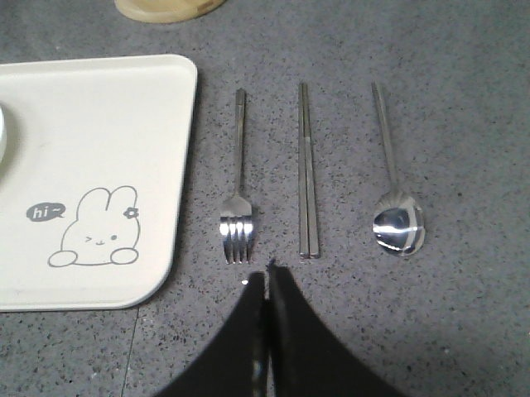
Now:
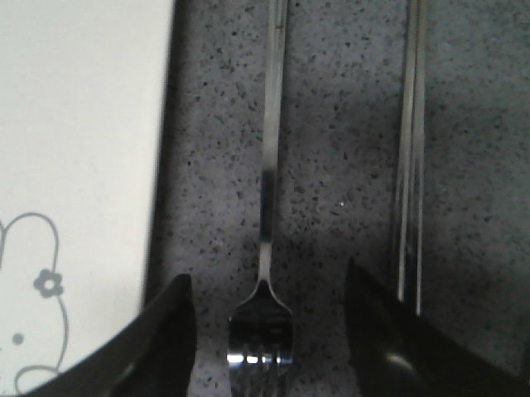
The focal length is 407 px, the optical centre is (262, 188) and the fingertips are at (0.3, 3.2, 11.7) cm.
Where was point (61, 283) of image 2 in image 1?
[137, 211]
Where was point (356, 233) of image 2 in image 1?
[283, 180]
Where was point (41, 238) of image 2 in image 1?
[128, 195]
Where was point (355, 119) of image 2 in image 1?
[279, 138]
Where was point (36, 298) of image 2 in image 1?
[124, 219]
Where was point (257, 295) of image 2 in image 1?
[233, 197]
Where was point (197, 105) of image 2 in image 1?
[204, 140]
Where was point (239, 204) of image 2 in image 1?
[225, 174]
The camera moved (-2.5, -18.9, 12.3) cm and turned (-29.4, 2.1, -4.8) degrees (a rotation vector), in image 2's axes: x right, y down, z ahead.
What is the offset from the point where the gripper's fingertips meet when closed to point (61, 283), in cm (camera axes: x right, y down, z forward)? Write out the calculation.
Match in image 1: (137, 211)
Lens distortion: small
Corrected for the turn = (137, 211) rotated by (29.4, -2.1, 4.8) degrees = (112, -27)
Shift in y = -27 - 283 = -310 px
Pixels from centre = -27 - 188 = -215 px
Depth = (focal length × move down - pixels from centre × move ahead) / shift = (407 × (-18.9) - (-215) × 12.3) / (-310) = (-7692.3 - (-2644.5)) / (-310) = -5047.8 / (-310) = 16.3 cm
Right of the camera = (x - centre x) × depth / focal length = (61 - 262) × 16.3 / 407 = -8.0 cm
Down from the camera = (y - centre y) × depth / focal length = (283 - 188) × 16.3 / 407 = 3.8 cm
Offset = (right, down, depth) - fingertips = (-8.0, 3.8, 16.3) - (0.3, 3.2, 11.7) = (-8.3, 0.6, 4.6) cm
If I closed now, would that point be between the fingertips? no
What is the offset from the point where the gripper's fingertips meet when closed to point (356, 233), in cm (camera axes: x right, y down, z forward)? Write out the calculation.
Match in image 1: (283, 180)
Lens distortion: small
Corrected for the turn = (283, 180) rotated by (29.4, -2.1, 4.8) degrees = (280, -50)
Shift in y = -50 - 233 = -283 px
Pixels from centre = -50 - 188 = -238 px
Depth = (focal length × move down - pixels from centre × move ahead) / shift = (407 × (-18.9) - (-238) × 12.3) / (-283) = (-7692.3 - (-2927.4)) / (-283) = -4764.9 / (-283) = 16.8 cm
Right of the camera = (x - centre x) × depth / focal length = (356 - 262) × 16.8 / 407 = 3.9 cm
Down from the camera = (y - centre y) × depth / focal length = (233 - 188) × 16.8 / 407 = 1.9 cm
Offset = (right, down, depth) - fingertips = (3.9, 1.9, 16.8) - (0.3, 3.2, 11.7) = (3.6, -1.3, 5.1) cm
If I closed now, would that point be between the fingertips? no
